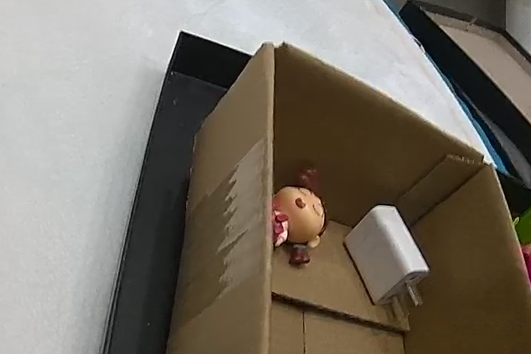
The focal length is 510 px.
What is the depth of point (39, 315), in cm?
21.9
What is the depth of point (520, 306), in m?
0.21
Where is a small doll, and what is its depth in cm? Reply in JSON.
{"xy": [299, 223], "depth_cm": 26.0}
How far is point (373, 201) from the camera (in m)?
0.29
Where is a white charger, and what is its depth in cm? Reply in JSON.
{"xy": [388, 254], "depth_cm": 27.8}
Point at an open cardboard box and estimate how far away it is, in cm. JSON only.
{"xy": [472, 315], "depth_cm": 24.2}
